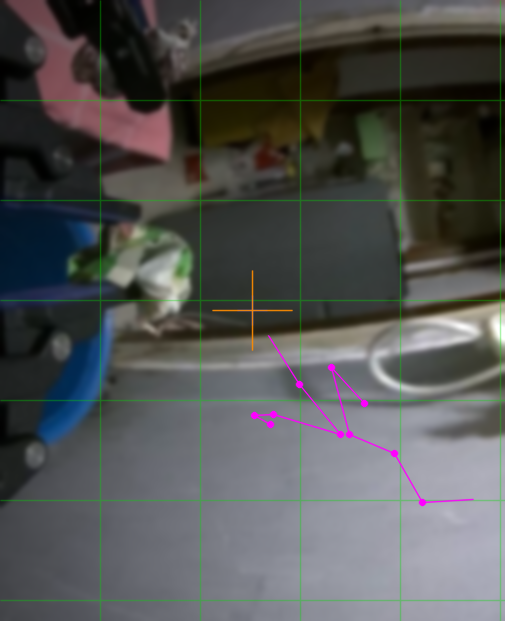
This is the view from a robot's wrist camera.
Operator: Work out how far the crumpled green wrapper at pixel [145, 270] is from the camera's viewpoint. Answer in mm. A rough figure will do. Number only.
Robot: 115
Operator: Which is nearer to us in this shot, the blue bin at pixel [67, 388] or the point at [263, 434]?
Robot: blue bin at pixel [67, 388]
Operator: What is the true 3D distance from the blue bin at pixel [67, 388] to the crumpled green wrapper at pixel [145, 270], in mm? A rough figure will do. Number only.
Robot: 287
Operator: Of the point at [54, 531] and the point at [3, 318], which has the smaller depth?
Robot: point at [3, 318]
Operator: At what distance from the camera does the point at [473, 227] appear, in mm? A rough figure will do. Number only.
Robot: 1755
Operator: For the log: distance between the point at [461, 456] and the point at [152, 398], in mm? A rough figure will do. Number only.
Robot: 762
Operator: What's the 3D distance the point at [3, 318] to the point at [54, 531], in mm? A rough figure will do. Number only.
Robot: 626
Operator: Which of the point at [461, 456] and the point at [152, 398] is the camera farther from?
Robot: point at [152, 398]
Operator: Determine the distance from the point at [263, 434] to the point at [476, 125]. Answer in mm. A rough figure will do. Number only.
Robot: 2000
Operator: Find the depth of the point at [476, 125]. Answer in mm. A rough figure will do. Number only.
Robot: 1573
